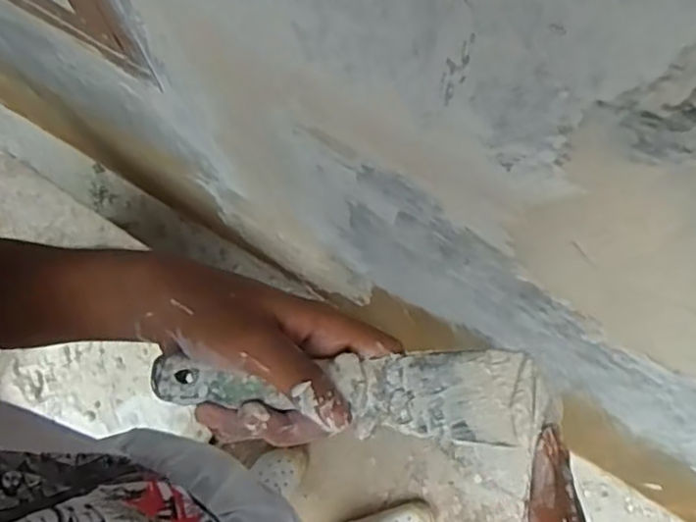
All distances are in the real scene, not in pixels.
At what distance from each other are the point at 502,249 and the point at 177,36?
419 mm

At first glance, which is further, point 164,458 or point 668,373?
point 668,373

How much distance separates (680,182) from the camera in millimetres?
442

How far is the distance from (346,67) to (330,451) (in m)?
1.144

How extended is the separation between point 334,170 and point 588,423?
0.719 meters

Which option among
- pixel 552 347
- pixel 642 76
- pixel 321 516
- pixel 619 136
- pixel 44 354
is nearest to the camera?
pixel 642 76

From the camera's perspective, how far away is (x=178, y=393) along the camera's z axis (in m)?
0.346

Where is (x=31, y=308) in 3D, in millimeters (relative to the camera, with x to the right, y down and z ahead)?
(-207, 31, 443)

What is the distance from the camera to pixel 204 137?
1.020 meters

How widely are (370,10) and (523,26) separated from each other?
0.126 metres

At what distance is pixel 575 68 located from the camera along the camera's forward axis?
0.407 m

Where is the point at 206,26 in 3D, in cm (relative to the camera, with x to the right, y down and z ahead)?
(-14.1, -23.3, 67.3)

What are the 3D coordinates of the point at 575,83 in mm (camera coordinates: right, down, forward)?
(141, -109, 419)

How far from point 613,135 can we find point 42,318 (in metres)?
0.394

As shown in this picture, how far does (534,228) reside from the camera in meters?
0.632

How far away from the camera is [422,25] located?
1.506ft

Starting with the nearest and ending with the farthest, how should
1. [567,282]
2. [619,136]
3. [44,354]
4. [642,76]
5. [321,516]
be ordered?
[642,76] → [619,136] → [567,282] → [44,354] → [321,516]

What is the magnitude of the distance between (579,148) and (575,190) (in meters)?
0.059

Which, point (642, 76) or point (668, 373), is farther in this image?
point (668, 373)

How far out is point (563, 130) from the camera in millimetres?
471

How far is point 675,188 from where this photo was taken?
0.452m

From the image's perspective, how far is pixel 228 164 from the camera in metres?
1.053

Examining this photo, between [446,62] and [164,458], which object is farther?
[164,458]
